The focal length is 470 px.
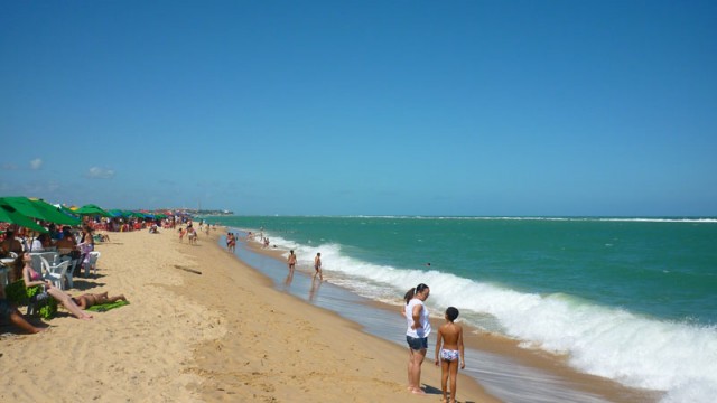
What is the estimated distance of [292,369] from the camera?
6.98 m

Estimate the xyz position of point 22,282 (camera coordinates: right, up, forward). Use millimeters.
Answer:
(-5311, -1286, 7500)

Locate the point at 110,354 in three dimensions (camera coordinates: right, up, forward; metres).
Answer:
(-3.34, -2.06, 6.38)

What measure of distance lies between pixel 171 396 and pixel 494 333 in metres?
9.59

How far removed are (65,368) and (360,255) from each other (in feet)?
101

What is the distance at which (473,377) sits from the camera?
8.52 metres

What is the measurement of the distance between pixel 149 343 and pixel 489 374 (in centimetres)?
596

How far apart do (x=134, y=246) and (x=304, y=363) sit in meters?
21.0

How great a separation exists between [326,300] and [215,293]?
465 cm

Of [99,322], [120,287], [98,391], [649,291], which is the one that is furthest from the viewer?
[649,291]

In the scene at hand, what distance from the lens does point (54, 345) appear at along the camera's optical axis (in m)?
6.48

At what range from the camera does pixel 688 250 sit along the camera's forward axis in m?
41.8

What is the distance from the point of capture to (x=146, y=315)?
873 cm

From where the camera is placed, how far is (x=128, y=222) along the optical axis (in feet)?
161

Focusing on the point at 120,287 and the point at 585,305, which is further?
the point at 585,305

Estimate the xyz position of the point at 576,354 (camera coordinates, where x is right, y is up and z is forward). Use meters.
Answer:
(4.91, -3.45, 10.68)

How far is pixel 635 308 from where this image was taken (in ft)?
52.5

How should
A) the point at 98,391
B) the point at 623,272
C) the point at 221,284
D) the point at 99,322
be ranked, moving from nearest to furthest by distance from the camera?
1. the point at 98,391
2. the point at 99,322
3. the point at 221,284
4. the point at 623,272

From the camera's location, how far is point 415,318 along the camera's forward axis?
6.23m

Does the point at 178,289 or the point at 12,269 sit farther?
the point at 178,289

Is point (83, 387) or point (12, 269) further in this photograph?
point (12, 269)

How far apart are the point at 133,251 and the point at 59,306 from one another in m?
14.5

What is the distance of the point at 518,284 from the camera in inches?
854
